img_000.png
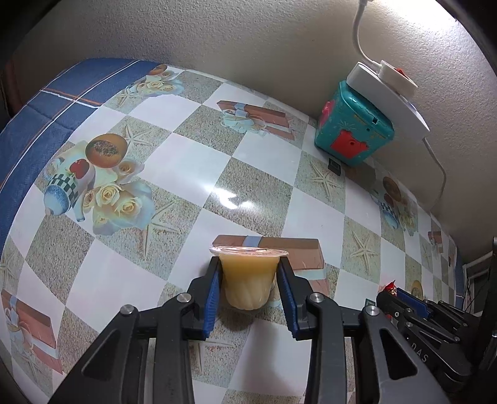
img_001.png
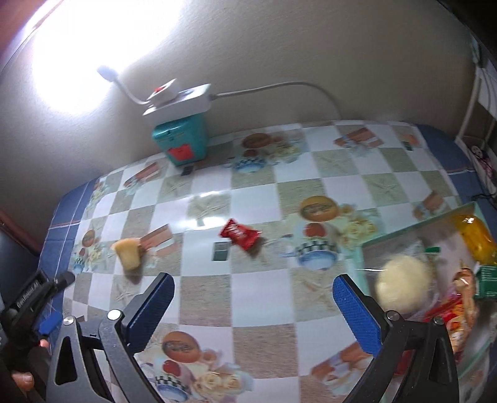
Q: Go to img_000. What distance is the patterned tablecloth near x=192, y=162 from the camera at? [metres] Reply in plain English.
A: In camera coordinates, the patterned tablecloth near x=192, y=162 has a depth of 0.160 metres.
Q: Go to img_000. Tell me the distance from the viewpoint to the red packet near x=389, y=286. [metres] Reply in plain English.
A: The depth of the red packet near x=389, y=286 is 0.151 metres.
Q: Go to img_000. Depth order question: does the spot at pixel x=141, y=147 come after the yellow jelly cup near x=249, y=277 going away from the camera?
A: Yes.
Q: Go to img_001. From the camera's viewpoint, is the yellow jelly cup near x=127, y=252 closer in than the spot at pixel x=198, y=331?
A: No.
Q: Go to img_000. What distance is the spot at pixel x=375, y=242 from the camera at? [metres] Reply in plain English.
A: The spot at pixel x=375, y=242 has a depth from the camera of 0.187 metres.
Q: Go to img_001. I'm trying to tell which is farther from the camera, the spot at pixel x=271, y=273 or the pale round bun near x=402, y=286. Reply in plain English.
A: Of the spot at pixel x=271, y=273 and the pale round bun near x=402, y=286, the one with the larger depth is the spot at pixel x=271, y=273.
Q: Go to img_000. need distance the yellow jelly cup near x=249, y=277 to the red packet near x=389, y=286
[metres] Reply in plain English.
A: Measured in 3D, the distance from the yellow jelly cup near x=249, y=277 to the red packet near x=389, y=286 is 0.164 metres.
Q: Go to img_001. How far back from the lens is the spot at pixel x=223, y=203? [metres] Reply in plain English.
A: The camera is separated from the spot at pixel x=223, y=203 by 0.267 metres.
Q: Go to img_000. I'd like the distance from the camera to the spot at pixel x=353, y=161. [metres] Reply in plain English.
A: The distance from the camera to the spot at pixel x=353, y=161 is 0.220 metres.
